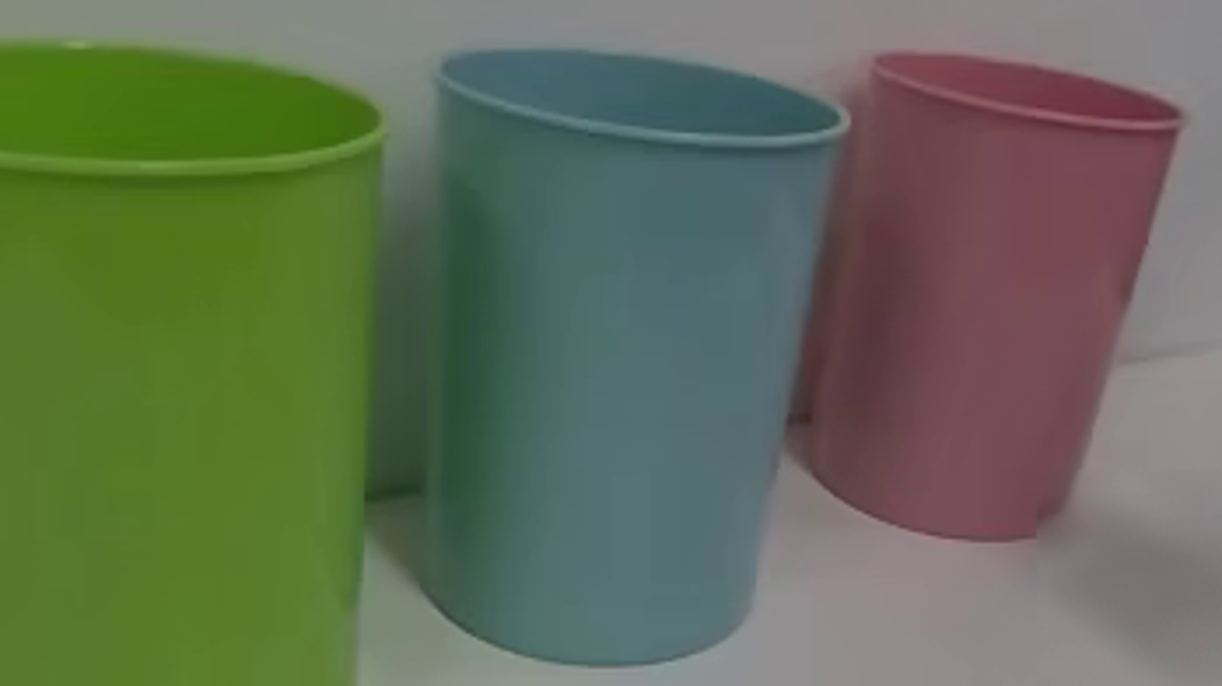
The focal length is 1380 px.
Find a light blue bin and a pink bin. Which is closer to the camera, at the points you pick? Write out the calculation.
Light blue bin: at (618, 302), depth ≈ 46.6 cm
Pink bin: at (985, 271), depth ≈ 62.3 cm
Comparison: 46.6 < 62.3
Answer: light blue bin
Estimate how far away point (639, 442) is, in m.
0.494
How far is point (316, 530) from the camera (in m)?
0.420
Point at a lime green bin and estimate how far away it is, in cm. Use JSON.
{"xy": [145, 348], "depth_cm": 35.8}
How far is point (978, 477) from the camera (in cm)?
67.4
